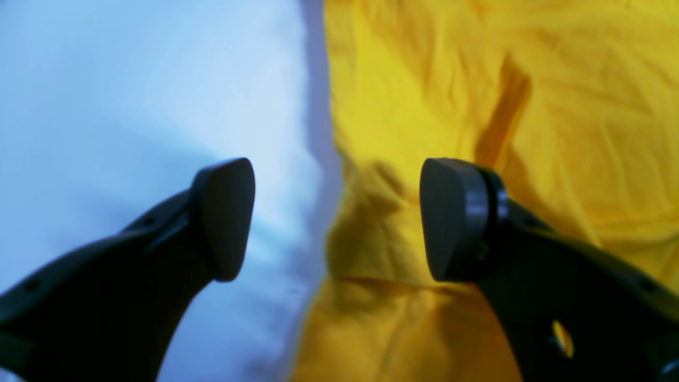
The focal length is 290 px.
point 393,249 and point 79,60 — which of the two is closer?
point 393,249

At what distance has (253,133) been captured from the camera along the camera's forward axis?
0.189m

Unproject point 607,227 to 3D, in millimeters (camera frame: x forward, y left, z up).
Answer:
(163, -150, -19)

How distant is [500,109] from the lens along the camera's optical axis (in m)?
0.178

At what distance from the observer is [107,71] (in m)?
0.215

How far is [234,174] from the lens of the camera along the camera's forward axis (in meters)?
0.094

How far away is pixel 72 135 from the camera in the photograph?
0.213m

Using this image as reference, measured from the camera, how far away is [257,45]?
0.642 feet

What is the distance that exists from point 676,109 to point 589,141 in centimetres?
5.3

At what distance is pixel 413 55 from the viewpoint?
181 mm

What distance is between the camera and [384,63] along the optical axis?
181mm

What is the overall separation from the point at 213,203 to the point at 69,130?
223mm

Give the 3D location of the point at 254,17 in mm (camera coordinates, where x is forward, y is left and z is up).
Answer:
(198, 63, 122)

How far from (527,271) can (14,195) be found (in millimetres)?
333

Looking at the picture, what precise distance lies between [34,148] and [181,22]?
0.151 meters

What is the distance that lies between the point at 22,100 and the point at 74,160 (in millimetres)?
81

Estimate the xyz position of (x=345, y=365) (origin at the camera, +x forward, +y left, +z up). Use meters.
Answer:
(0.162, 0.000, -0.097)

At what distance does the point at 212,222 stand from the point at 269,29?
6.56 inches

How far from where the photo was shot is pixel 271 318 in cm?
17.3

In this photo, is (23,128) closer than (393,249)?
No
